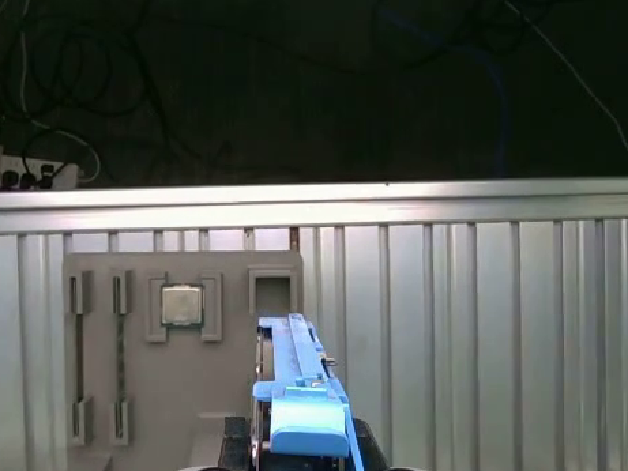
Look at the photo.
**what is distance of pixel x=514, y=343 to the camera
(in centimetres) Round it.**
51 cm from the camera.

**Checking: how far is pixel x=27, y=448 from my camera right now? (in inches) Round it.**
About 18 in.

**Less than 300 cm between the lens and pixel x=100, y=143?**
Yep

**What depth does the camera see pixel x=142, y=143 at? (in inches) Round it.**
That's 50 in.

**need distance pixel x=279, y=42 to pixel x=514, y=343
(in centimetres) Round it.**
~102 cm

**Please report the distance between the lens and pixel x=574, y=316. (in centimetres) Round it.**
Approximately 51 cm.

